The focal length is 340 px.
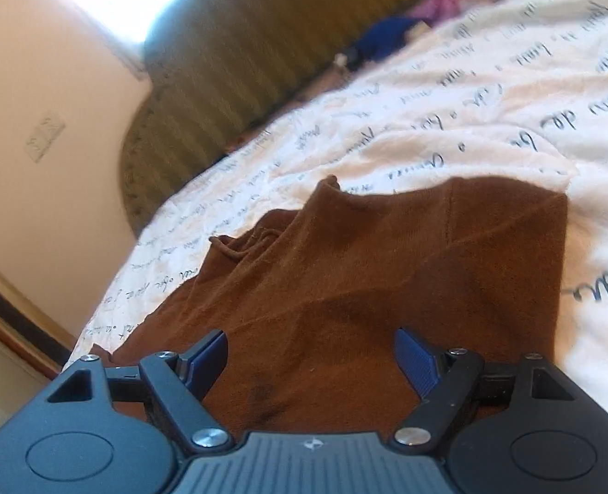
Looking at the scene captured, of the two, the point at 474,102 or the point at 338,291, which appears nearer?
the point at 338,291

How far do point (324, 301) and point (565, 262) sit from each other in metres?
0.132

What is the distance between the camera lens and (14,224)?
2.921 ft

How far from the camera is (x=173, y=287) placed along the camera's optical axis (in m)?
0.397

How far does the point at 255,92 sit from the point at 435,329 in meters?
1.083

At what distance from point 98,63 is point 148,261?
2.796 ft

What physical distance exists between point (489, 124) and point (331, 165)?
0.496 feet

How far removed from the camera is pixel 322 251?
0.769ft

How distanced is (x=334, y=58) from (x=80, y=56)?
2.939ft

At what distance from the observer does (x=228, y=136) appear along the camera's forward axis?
41.95 inches

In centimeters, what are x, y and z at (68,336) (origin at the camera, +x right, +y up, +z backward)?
(-80.6, -29.9, -95.2)

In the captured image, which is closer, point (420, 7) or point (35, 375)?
point (420, 7)

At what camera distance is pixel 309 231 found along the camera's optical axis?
245mm

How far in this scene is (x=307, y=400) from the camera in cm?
15.6

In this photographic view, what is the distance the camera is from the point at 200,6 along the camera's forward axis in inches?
35.42

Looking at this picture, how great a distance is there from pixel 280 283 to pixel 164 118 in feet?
3.156

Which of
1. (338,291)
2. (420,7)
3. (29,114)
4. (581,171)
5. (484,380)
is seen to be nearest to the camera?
(484,380)

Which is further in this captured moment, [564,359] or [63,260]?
[63,260]

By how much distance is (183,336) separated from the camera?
0.284 meters

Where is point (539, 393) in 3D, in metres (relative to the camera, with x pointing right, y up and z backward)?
(0.061, -0.038, -0.068)

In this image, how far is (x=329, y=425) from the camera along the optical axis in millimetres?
138

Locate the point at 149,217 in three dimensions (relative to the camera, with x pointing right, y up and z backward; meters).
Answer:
(-0.507, 0.098, -1.058)

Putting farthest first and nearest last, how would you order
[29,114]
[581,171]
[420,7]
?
[29,114] > [420,7] > [581,171]
